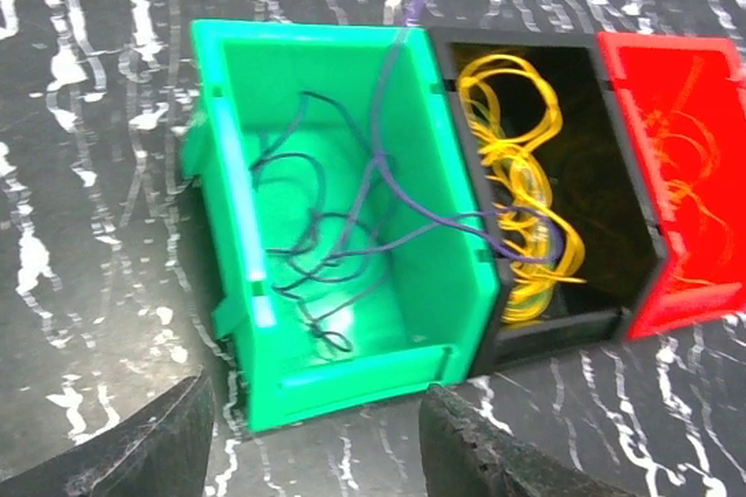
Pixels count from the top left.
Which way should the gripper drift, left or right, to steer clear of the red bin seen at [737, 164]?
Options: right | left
left
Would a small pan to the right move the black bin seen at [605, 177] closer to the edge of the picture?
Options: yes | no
no
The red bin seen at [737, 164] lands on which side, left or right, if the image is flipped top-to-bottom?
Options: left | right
right
